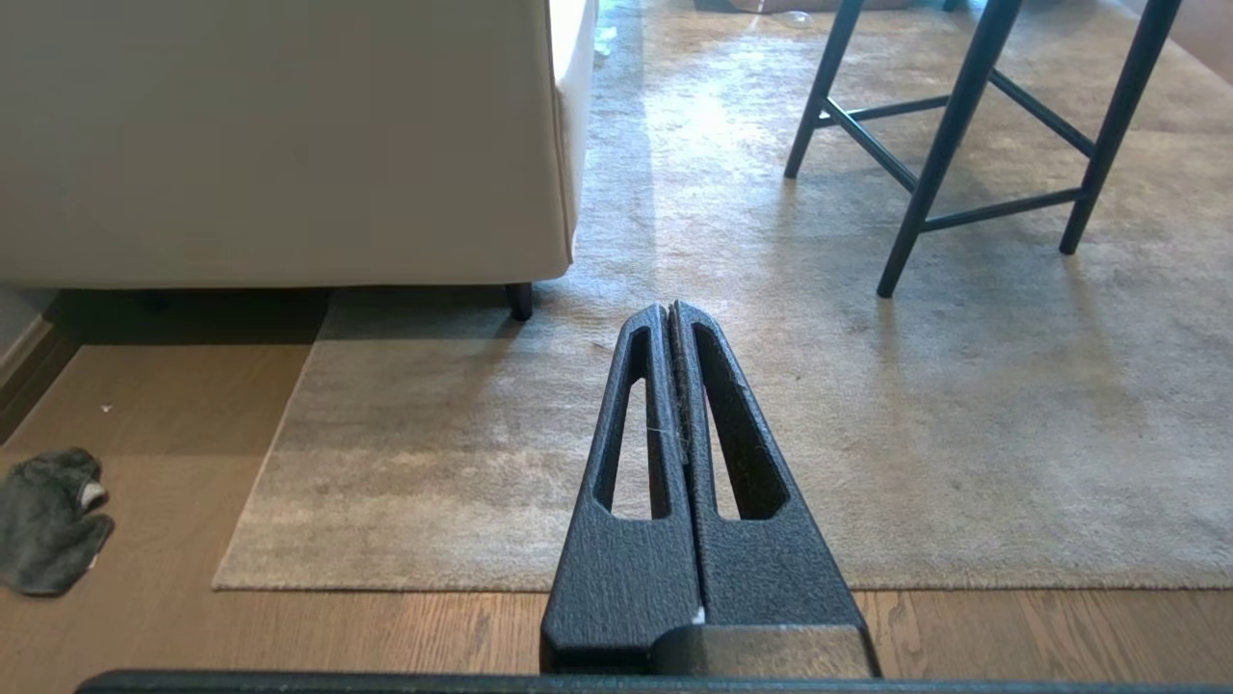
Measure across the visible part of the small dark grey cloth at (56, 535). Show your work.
True size ≈ 19.3 cm
Edges: (56, 451), (56, 594)
Size in the image = 594 - 451 = 143 px
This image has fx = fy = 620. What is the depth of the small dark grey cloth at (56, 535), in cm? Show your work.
Distance = focal length × true size / size in the image = 620 × 19.3 / 143 = 83.7 cm
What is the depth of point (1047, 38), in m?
1.668
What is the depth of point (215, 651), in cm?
71.7
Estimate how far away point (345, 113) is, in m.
0.687
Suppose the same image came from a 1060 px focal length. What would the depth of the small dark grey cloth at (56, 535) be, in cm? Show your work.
Distance = focal length × true size / size in the image = 1060 × 19.3 / 143 = 143.1 cm
